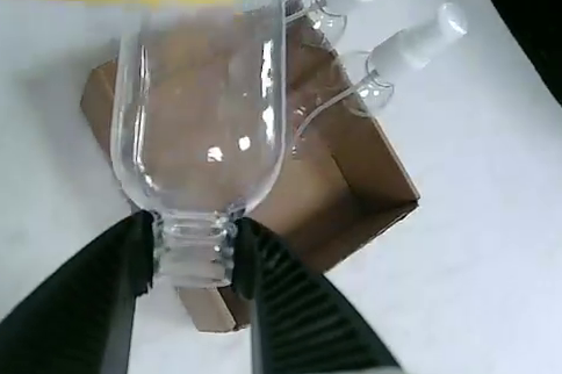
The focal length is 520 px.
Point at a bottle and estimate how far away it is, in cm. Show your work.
Location: (197, 121)
Edges: (116, 85), (283, 85)
Apparent size = 283 − 116 = 167 px
Physical size ≈ 4.5 cm
Depth = focal length × physical size / apparent size = 520 × 4.5 / 167 = 14.0 cm
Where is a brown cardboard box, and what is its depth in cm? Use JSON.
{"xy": [337, 195], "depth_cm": 35.3}
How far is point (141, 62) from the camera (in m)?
0.133
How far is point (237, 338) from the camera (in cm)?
30.6
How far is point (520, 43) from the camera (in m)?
0.477
